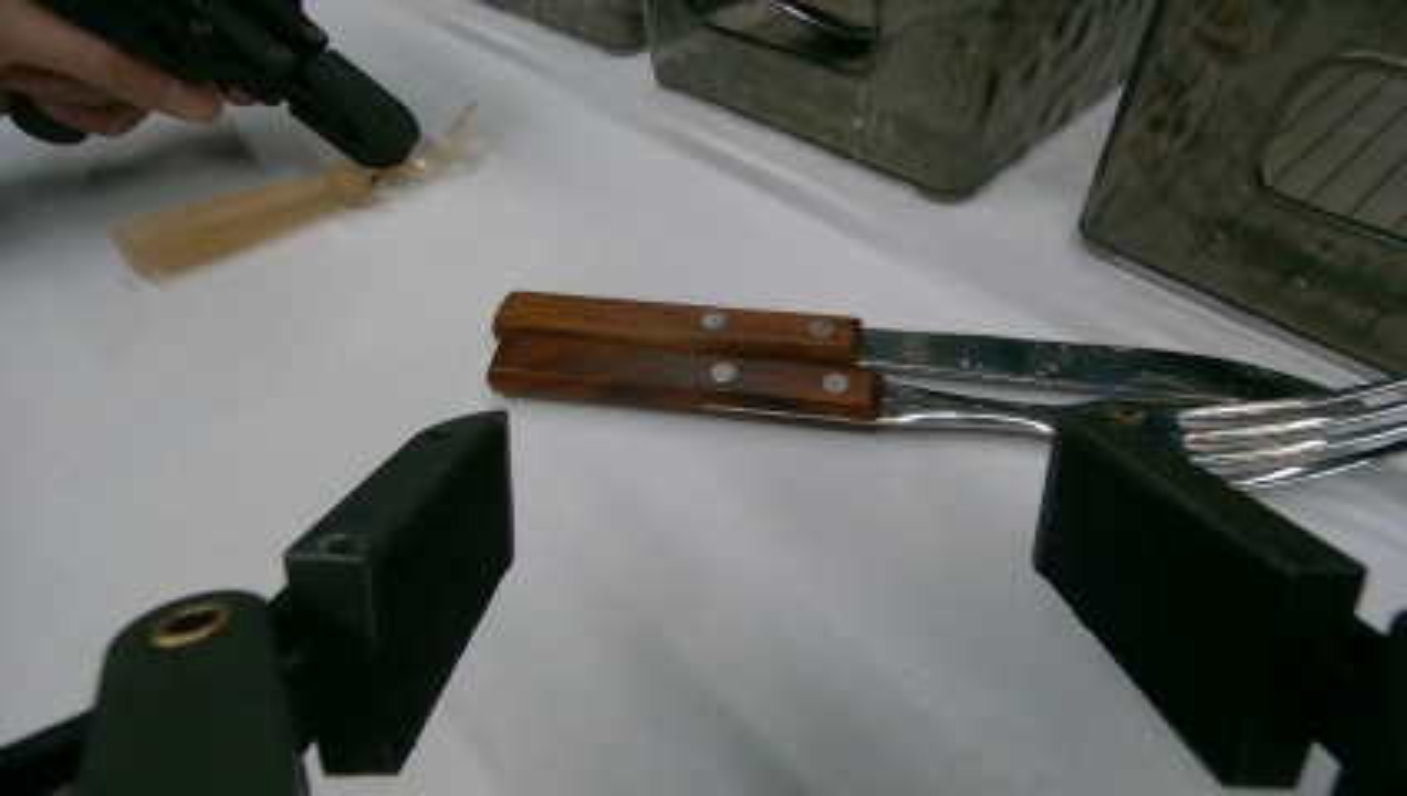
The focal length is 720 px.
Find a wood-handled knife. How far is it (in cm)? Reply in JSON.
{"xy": [681, 326], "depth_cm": 18.3}
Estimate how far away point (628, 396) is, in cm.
17.7
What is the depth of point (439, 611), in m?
0.07
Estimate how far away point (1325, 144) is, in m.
0.15
